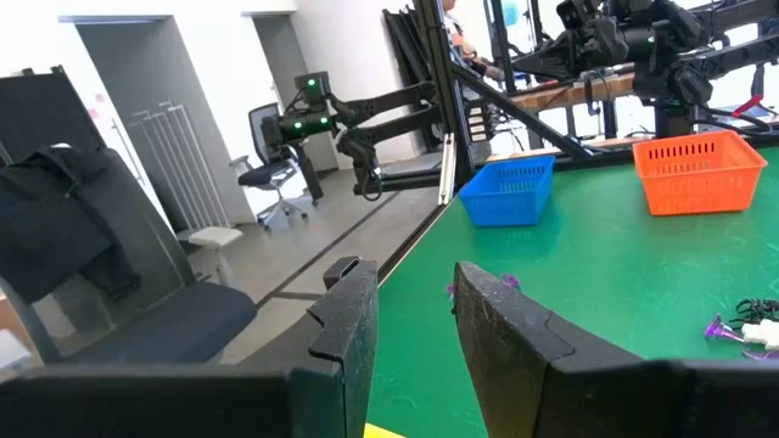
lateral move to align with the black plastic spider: Right: 263 millimeters.
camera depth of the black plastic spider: 289 millimeters.
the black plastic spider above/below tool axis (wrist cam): Down: 111 millimeters.
